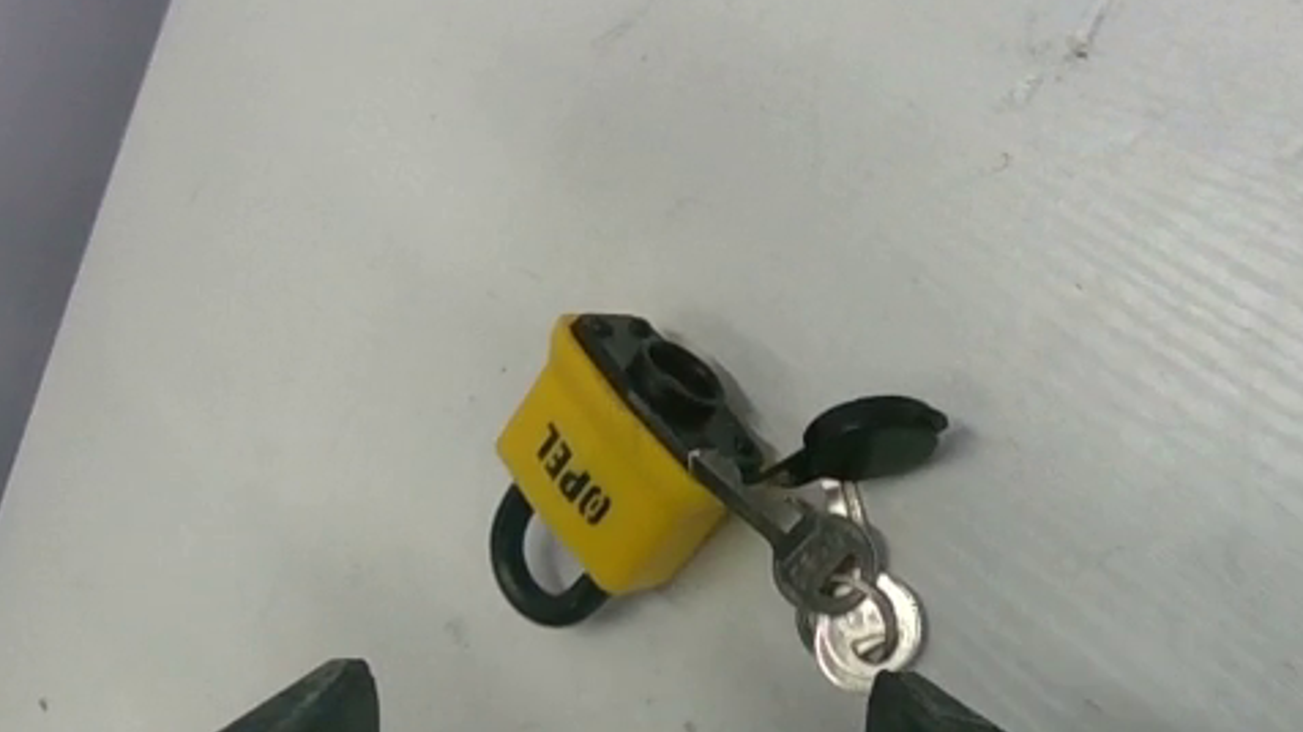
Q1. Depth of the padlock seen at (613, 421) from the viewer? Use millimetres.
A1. 224 millimetres

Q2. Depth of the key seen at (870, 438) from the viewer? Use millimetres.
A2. 201 millimetres

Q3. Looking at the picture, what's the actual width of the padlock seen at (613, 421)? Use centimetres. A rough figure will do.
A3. 5 centimetres

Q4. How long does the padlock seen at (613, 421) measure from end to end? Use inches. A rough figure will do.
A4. 3 inches

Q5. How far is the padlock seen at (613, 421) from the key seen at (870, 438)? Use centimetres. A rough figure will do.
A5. 5 centimetres

